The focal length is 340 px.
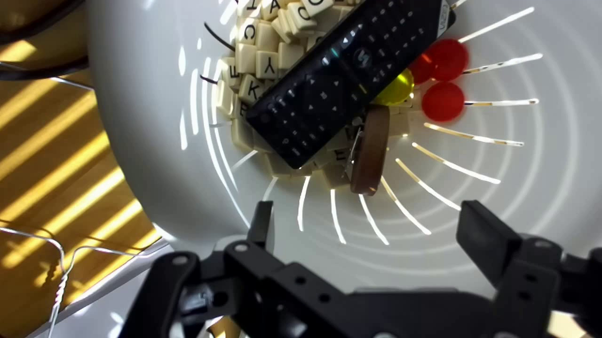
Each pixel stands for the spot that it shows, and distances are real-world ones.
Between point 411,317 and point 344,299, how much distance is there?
0.018 metres

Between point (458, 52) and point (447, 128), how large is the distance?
0.190ft

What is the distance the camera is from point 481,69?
0.256m

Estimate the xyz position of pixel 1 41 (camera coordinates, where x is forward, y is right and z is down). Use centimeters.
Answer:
(24.6, -21.6, -9.3)

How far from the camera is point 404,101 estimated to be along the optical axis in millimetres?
280

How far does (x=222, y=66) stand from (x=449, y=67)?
17.1 centimetres

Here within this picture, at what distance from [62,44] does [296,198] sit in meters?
0.206

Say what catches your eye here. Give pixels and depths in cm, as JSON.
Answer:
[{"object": "remote", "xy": [324, 94], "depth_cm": 23.5}]

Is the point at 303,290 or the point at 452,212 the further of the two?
the point at 452,212

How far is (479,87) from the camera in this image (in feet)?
0.844

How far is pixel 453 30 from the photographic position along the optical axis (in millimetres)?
261

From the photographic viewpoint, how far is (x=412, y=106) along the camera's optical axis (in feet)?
0.932

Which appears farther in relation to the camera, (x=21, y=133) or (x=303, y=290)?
(x=21, y=133)

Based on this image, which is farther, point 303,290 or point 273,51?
point 273,51

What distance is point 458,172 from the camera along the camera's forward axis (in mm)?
258

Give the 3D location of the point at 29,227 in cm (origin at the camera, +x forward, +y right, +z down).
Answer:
(27.3, -21.7, 4.5)

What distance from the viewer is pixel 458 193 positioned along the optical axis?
0.817 feet

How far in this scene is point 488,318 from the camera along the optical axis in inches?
3.04
